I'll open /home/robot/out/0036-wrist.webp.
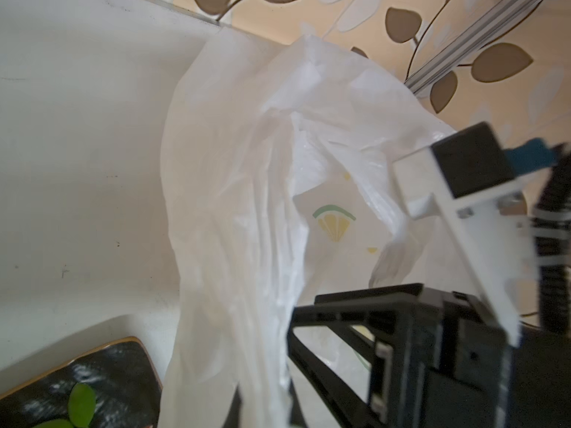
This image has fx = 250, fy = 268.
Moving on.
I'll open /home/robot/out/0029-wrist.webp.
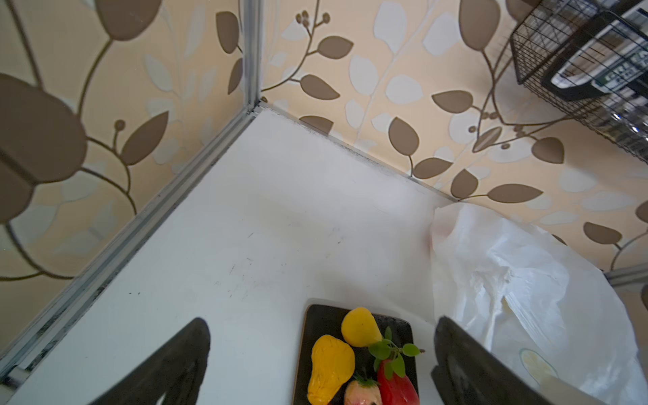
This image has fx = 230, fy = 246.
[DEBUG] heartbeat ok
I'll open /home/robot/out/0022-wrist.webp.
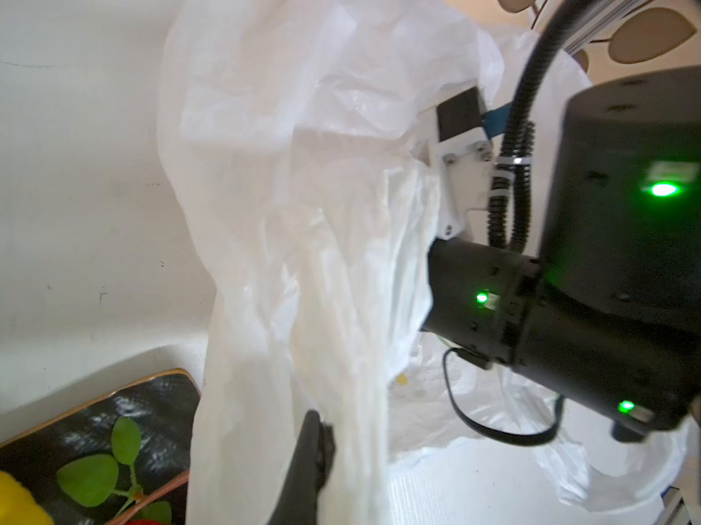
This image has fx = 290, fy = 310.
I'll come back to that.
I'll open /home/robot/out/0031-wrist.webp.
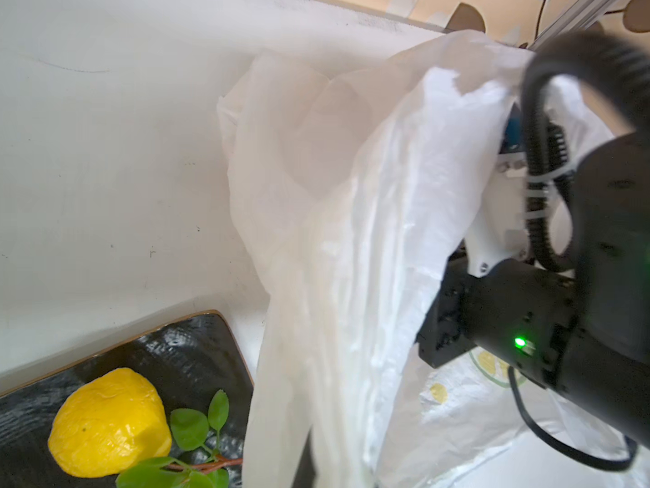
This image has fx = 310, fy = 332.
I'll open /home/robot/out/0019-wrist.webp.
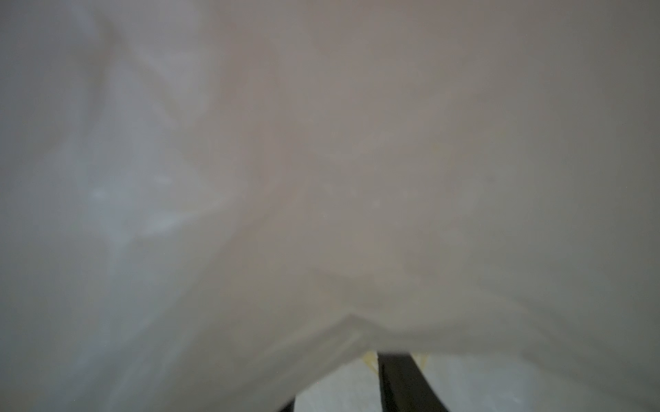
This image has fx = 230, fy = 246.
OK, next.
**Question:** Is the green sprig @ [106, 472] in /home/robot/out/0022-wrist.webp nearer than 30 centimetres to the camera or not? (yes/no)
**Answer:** Yes.

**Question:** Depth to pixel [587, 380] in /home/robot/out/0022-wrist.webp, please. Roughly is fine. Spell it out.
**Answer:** Twelve centimetres.

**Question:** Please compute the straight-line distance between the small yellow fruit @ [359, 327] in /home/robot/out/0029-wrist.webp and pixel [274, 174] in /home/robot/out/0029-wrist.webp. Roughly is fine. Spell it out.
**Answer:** Thirty-four centimetres.

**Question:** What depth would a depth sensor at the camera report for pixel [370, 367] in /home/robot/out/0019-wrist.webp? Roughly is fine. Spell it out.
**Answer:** Fourteen centimetres.

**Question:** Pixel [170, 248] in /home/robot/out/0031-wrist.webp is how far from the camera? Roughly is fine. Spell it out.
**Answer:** Twenty-seven centimetres.

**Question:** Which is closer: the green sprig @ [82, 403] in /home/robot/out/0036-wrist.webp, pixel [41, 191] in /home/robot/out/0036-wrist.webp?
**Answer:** The green sprig @ [82, 403] in /home/robot/out/0036-wrist.webp.

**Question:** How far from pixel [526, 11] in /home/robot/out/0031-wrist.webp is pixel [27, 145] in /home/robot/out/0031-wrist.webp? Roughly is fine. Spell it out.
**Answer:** Seventy-three centimetres.

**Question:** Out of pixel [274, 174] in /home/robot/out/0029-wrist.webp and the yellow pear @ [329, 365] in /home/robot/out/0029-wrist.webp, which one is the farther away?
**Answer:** Pixel [274, 174] in /home/robot/out/0029-wrist.webp.

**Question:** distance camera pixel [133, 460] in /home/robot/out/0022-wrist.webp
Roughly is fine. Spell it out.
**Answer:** Sixteen centimetres.

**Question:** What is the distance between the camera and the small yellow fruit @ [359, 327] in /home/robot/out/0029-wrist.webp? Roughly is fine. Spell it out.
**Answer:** Thirty-six centimetres.

